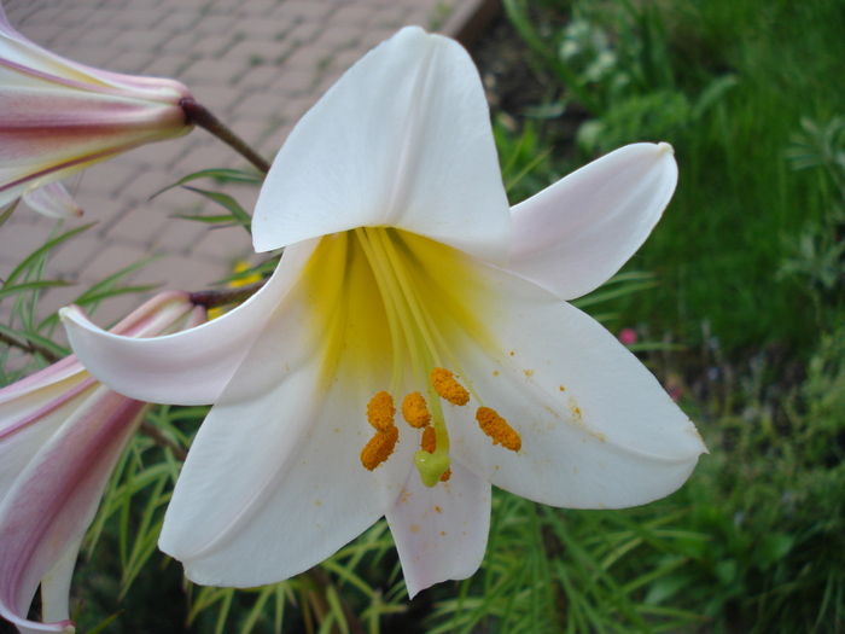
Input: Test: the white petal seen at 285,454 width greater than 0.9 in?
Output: Yes
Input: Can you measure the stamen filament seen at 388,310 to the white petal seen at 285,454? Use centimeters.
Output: About 4.7 cm.
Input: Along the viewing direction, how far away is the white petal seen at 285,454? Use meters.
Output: 0.224 m from the camera.
